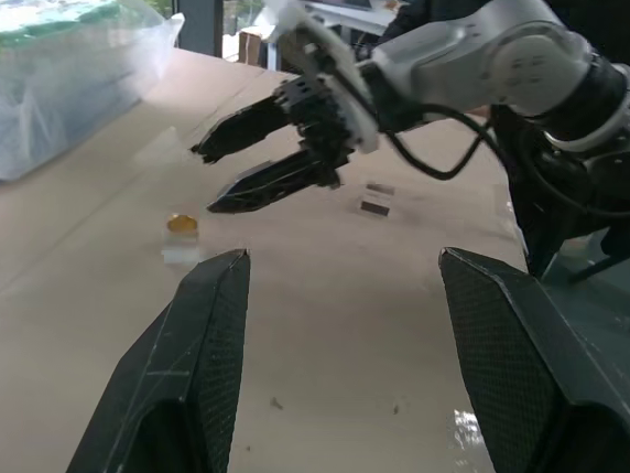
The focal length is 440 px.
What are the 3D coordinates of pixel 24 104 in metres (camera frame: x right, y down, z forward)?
(-0.234, -0.107, 0.340)

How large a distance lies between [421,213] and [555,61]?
177 millimetres

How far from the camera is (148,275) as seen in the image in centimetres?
29.9

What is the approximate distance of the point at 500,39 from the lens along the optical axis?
26.0cm

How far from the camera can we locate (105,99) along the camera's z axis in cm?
45.0

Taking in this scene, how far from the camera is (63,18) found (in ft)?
1.193

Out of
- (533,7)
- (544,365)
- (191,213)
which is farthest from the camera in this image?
(191,213)

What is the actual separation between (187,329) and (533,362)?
51 millimetres

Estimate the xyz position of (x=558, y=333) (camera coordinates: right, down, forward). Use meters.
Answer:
(0.036, 0.015, 0.065)

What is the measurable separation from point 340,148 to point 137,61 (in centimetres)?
34.4

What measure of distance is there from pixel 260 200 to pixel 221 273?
0.697 ft

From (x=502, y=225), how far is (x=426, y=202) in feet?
0.244

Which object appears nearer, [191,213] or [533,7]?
[533,7]

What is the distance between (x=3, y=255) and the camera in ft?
0.978

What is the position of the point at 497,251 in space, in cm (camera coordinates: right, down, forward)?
(15.8, 1.3, 38.0)

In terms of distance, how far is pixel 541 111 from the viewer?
0.962 ft

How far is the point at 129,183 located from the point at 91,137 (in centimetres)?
9.8

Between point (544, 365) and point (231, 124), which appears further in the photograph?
point (231, 124)

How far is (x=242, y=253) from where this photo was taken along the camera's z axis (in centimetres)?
9.6

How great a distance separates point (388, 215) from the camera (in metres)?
0.405

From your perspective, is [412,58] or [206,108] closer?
[412,58]

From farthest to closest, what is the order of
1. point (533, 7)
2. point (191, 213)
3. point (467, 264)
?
1. point (191, 213)
2. point (533, 7)
3. point (467, 264)

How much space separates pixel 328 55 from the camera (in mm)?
242
